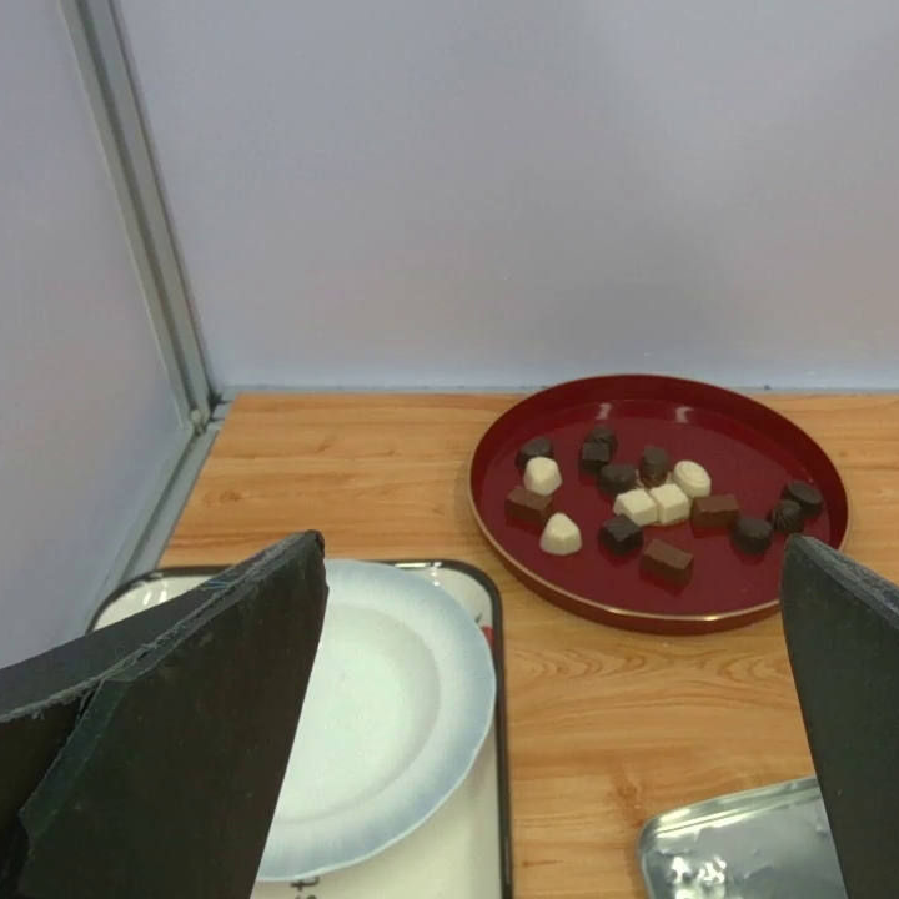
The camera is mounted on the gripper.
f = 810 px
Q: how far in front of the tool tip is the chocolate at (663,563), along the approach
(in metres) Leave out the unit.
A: 0.24
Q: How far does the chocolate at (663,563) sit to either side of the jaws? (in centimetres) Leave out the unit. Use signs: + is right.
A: 8
